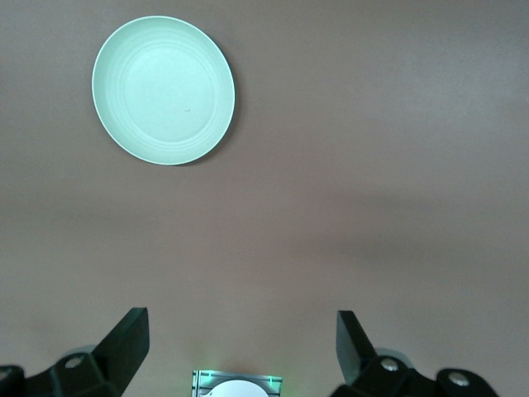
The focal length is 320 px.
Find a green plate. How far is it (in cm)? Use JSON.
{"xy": [164, 88], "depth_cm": 52.4}
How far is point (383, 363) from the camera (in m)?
0.10
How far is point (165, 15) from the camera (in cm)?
50.0
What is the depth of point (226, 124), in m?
0.52
